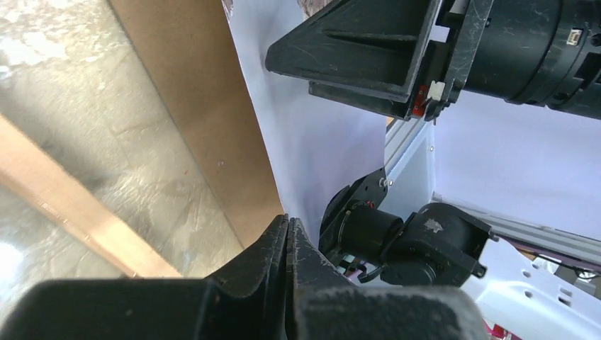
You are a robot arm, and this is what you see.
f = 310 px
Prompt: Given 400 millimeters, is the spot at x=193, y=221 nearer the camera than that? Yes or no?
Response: Yes

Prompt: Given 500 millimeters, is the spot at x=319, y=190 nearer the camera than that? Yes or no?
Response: Yes

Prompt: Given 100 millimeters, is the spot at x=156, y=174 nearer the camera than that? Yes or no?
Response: No

